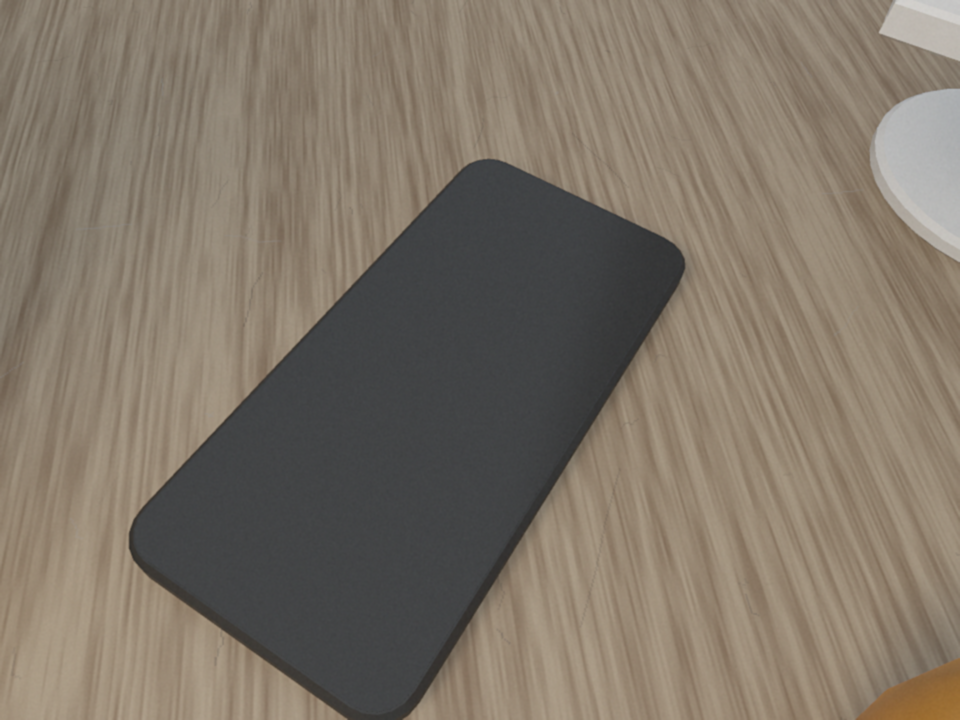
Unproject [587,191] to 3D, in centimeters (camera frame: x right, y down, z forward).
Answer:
(3.5, -5.6, 26.2)

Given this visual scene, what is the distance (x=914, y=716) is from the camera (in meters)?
0.13

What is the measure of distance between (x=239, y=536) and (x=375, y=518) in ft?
0.10

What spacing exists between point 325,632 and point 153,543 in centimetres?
4.5

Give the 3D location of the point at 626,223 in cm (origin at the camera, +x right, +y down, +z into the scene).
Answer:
(4.5, -4.2, 24.4)

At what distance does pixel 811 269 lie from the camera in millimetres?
250

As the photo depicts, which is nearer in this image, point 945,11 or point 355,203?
point 945,11

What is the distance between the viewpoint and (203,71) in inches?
11.15

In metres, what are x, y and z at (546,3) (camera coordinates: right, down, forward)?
(0.027, -0.144, 0.321)

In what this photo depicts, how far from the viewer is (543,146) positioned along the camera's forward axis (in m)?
0.27

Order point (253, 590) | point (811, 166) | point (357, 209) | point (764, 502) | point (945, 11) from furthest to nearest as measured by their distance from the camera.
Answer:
point (811, 166) → point (357, 209) → point (764, 502) → point (253, 590) → point (945, 11)

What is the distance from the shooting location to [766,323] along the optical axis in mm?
236

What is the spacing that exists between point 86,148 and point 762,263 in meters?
0.22

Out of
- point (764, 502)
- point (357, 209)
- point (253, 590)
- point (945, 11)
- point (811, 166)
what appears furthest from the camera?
point (811, 166)

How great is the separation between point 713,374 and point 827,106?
5.40 inches

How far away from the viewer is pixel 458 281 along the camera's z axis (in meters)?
0.23

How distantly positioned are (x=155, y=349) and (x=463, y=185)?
0.338ft

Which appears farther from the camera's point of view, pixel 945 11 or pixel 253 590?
pixel 253 590

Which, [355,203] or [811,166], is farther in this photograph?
[811,166]

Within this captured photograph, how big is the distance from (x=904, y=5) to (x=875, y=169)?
142mm

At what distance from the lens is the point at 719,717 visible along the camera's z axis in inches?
6.85

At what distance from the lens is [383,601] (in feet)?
0.57

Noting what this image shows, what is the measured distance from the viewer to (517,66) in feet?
0.97
